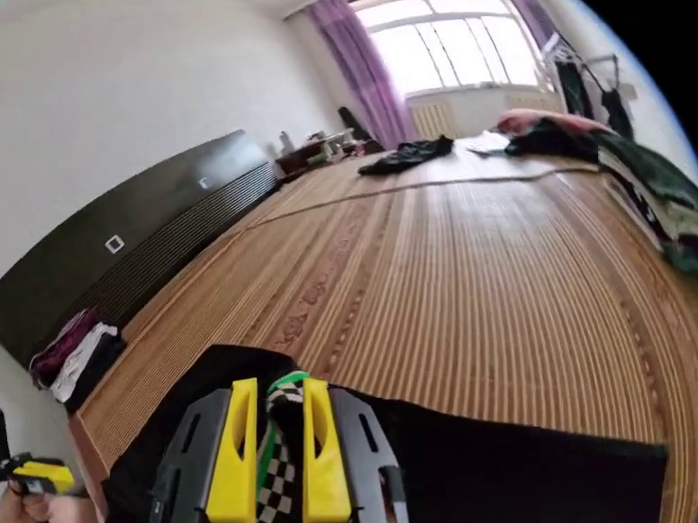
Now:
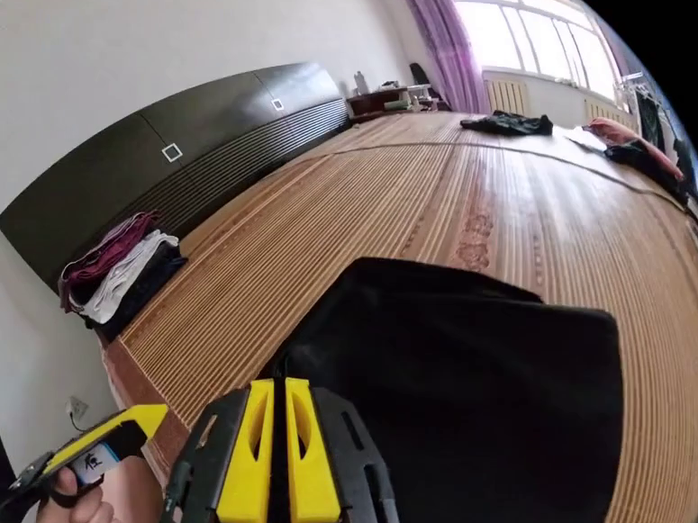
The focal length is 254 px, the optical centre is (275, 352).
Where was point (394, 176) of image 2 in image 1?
[273, 255]
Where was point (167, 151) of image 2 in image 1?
[110, 243]
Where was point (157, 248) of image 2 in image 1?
[100, 338]
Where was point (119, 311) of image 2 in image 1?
[75, 391]
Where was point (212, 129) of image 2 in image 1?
[147, 217]
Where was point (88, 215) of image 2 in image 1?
[50, 305]
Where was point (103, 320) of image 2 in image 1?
[63, 400]
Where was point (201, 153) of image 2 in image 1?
[138, 243]
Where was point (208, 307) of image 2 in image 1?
[130, 388]
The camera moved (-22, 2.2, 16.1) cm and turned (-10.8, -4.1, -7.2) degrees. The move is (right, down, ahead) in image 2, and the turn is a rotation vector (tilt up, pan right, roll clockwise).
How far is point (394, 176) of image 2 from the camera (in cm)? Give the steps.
Match in image 1: (273, 255)
Lens distortion: too large to triangulate
Depth ~ 53.9 cm
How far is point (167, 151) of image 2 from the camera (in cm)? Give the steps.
Match in image 1: (110, 243)
Lens distortion: too large to triangulate
Depth ~ 89.4 cm
